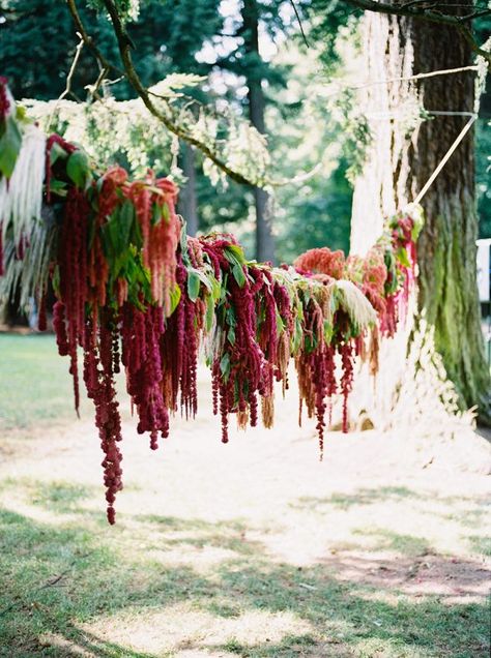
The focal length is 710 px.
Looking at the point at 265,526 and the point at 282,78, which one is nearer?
the point at 265,526

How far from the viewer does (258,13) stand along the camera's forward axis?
40.2 feet

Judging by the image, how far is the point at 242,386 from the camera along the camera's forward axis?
2.44 meters

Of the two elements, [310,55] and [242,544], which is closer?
[242,544]

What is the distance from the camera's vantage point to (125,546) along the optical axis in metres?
3.59

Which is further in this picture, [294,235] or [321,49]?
[294,235]

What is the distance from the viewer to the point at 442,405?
4656 mm

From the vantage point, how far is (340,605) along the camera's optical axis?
9.62ft

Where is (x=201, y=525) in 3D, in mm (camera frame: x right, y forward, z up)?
(-246, 3979, -1099)

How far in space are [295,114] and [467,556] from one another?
11.1 m

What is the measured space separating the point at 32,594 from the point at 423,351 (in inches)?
112

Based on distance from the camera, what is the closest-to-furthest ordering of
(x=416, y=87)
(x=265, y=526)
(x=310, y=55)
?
(x=265, y=526) < (x=416, y=87) < (x=310, y=55)

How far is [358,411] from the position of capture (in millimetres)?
5051

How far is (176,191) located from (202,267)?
1.99ft

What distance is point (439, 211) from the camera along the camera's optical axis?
4762mm

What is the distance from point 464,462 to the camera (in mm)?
4512

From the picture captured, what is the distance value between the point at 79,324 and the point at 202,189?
17.8 meters

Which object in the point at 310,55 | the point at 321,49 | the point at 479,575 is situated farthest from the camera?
the point at 310,55

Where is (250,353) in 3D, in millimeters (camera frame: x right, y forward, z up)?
(15, 2307, -79)

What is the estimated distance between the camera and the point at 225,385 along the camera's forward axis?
2422 mm

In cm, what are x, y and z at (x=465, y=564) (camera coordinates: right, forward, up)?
(104, 335, -111)

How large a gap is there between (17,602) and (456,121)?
394cm

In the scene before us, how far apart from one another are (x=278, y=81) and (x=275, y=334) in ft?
45.1
